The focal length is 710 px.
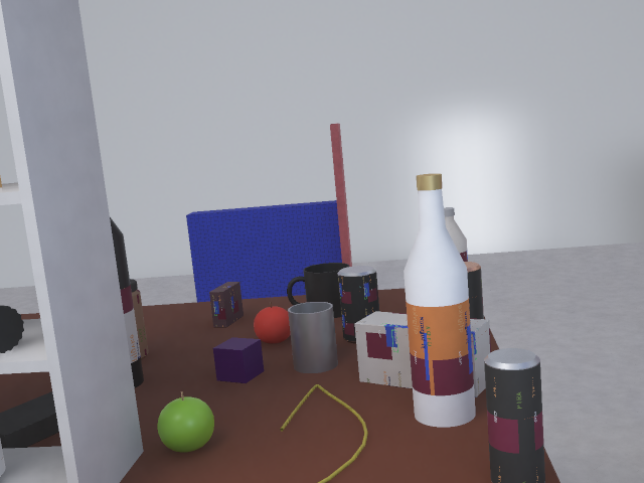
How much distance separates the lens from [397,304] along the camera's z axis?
1426 millimetres

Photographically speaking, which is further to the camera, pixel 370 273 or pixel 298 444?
pixel 370 273

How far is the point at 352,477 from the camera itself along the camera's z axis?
2.488ft

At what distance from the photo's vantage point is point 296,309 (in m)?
1.12

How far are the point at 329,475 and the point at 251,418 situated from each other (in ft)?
0.66

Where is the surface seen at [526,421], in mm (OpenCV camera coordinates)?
(195, 171, 676)

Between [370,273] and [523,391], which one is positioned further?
[370,273]

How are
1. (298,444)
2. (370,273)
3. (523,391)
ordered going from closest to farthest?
(523,391), (298,444), (370,273)

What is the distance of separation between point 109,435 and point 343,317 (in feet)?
1.68

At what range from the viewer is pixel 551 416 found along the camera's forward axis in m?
2.56

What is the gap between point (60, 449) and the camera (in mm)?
872

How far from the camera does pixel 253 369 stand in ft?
3.55

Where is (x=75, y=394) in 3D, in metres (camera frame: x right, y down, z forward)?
(-0.245, 0.153, 0.713)

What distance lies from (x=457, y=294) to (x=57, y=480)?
0.50 metres

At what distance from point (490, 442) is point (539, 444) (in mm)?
47

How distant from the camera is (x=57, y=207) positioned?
0.70m

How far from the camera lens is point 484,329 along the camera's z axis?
95.5cm
